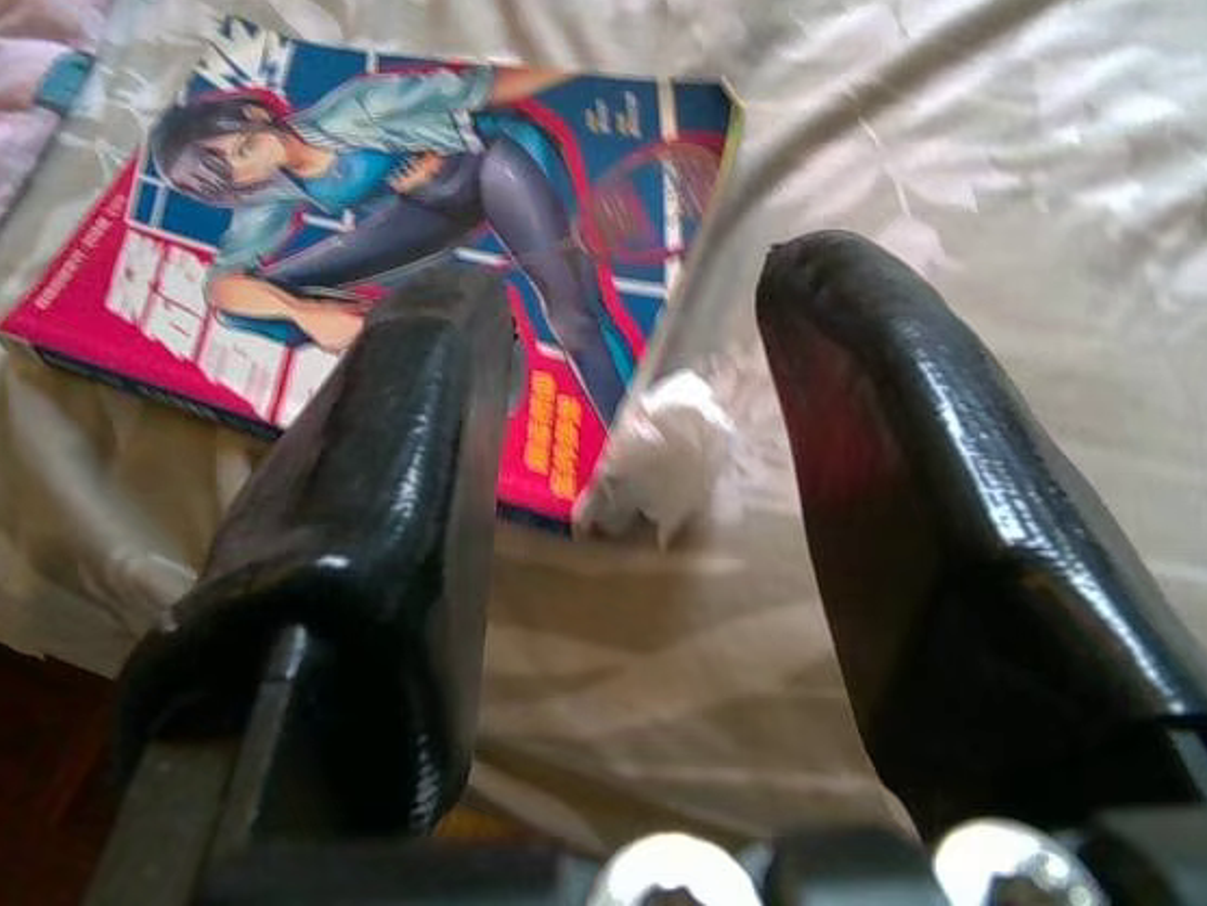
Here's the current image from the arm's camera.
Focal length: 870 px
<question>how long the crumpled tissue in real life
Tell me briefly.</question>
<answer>Roughly 1.8 inches.</answer>
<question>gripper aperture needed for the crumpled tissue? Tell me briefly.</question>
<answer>1.2 inches or so.</answer>
